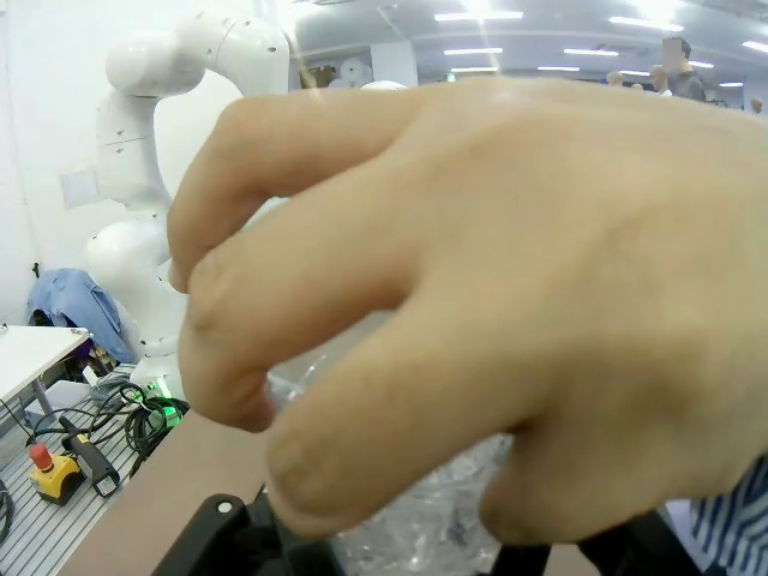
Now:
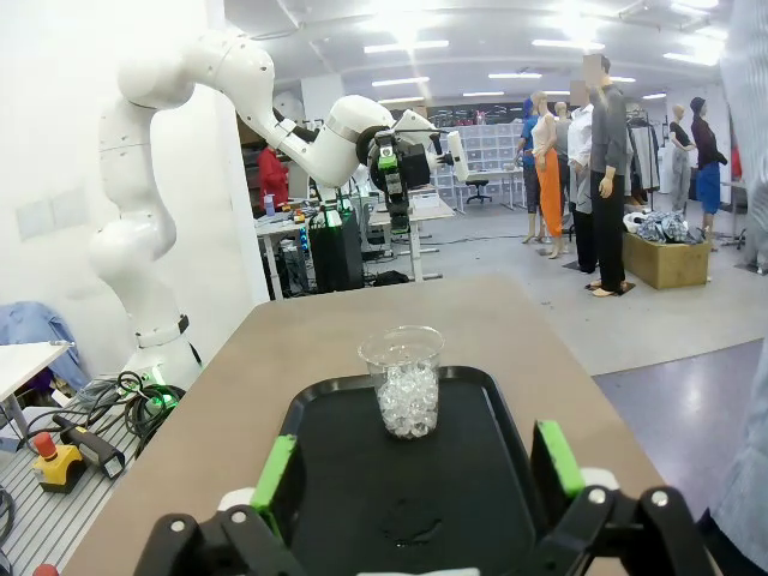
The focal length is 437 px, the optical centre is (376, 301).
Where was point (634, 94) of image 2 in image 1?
[712, 80]
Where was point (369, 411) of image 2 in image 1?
hidden
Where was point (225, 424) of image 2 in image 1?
[199, 481]
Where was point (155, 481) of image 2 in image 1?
[116, 542]
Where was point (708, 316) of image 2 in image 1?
out of view
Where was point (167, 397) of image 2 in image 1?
[170, 411]
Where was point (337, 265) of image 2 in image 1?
hidden
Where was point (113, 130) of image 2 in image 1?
[108, 124]
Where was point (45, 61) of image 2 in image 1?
[85, 31]
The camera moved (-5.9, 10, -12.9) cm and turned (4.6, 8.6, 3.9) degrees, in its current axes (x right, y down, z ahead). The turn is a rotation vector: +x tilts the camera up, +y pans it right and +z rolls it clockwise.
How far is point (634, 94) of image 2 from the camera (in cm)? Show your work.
Same point in image 1: (712, 80)
Lens distortion: too large to triangulate
Depth by eye ≈ 528.8 cm
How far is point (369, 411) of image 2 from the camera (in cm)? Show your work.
Same point in image 1: hidden, so can't triangulate
Depth by eye ≈ 50.9 cm
